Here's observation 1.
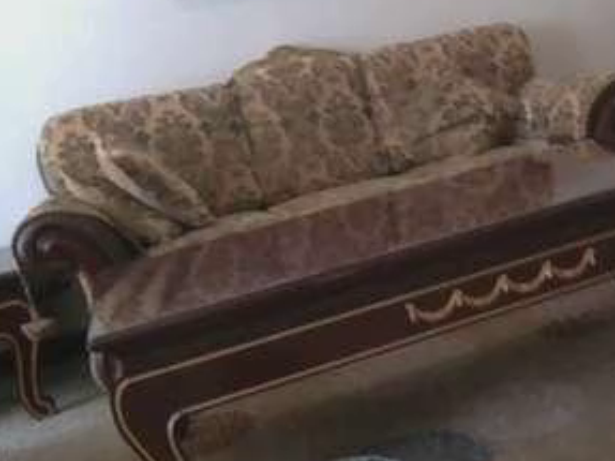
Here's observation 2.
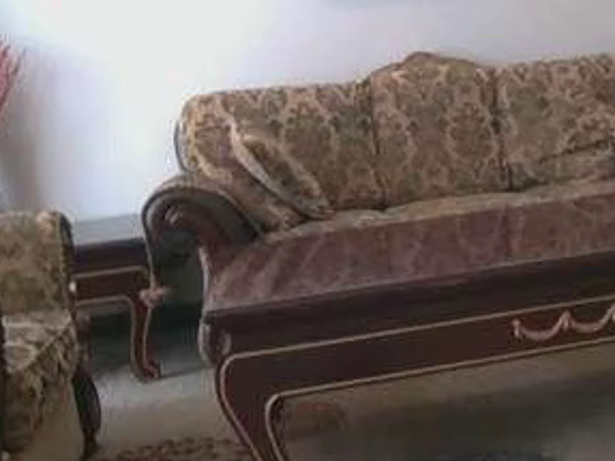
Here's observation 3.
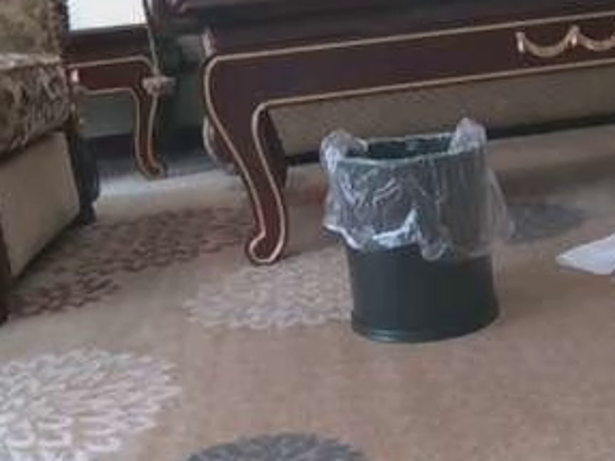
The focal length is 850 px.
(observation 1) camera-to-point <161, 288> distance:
1.9 m
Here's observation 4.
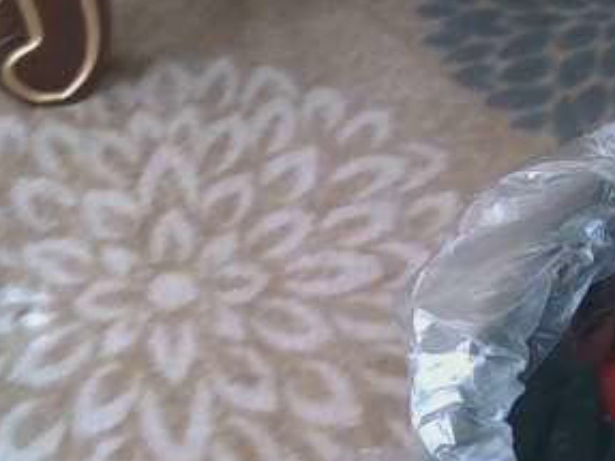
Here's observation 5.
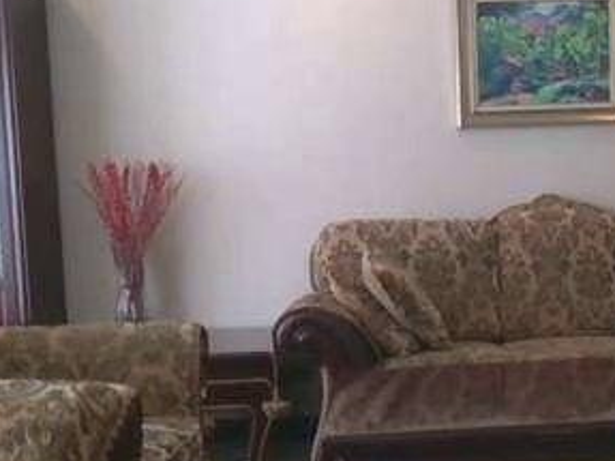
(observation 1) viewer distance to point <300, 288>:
1.7 m
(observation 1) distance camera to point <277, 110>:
3.5 m
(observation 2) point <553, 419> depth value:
2.1 m
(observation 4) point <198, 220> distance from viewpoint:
0.6 m
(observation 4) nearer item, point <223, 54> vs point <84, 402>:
point <84, 402>
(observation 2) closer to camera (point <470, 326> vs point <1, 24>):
point <470, 326>
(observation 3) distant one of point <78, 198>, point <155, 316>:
point <78, 198>
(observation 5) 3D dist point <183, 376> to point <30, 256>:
1.5 m
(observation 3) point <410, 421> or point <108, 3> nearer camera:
point <410, 421>
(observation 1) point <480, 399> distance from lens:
2.1 m
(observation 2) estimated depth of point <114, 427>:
2.6 m
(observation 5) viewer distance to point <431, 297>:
3.4 m
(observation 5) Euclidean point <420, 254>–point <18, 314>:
1.6 m
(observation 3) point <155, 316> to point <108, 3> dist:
2.4 m
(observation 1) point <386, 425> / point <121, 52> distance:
2.1 m
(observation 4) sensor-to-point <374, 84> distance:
0.7 m
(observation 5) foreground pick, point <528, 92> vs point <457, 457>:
point <457, 457>
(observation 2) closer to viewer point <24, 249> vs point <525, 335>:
point <525, 335>
